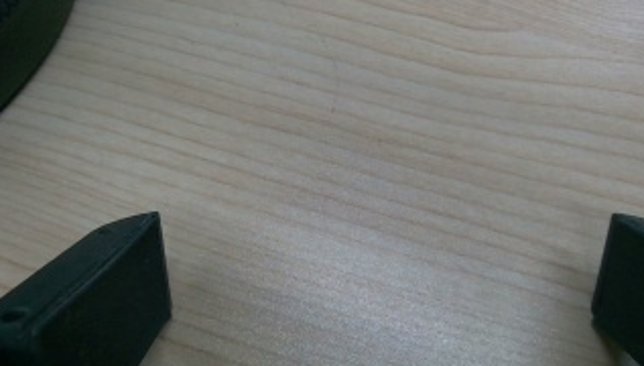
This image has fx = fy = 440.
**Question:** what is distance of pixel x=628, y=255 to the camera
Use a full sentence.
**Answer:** The distance between the camera and pixel x=628, y=255 comes out to 7.4 centimeters.

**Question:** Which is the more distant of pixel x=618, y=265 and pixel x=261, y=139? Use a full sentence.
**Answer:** Between pixel x=618, y=265 and pixel x=261, y=139, the object deeper in the scene is pixel x=261, y=139.

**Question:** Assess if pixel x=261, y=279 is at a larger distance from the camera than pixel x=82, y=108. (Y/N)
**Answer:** N

